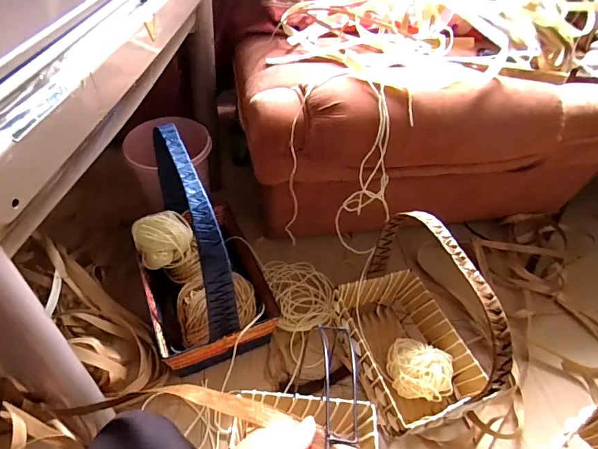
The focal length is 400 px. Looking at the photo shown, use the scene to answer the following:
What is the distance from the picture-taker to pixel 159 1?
660 mm

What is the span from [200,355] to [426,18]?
42.91 inches

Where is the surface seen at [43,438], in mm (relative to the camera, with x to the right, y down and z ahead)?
(-478, 400, 739)

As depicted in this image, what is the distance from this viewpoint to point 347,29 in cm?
115.6

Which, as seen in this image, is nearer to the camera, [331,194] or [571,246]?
[331,194]

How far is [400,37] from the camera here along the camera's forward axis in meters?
1.114

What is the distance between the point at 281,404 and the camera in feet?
2.168

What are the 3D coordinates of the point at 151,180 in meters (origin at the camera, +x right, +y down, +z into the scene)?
(-0.441, -0.132, 1.189)

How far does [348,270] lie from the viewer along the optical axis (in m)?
1.254

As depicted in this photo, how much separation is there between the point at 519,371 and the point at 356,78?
86.9cm

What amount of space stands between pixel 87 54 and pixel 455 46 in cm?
99.6

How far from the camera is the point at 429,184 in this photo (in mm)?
1138

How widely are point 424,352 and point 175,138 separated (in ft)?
2.367

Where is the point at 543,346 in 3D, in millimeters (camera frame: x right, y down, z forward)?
(719, 358, 1197)

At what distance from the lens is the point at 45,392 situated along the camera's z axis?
55.7cm

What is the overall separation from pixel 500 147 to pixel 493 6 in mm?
510

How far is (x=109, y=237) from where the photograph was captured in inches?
48.84

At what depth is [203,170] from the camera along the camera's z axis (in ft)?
4.066

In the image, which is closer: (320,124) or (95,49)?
(95,49)

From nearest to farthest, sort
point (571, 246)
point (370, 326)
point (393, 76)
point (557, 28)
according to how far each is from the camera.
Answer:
point (393, 76)
point (370, 326)
point (557, 28)
point (571, 246)

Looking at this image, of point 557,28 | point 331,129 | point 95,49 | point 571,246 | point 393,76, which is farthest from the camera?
point 571,246

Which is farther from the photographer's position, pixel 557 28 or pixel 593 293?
pixel 593 293

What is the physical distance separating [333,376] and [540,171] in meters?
0.876
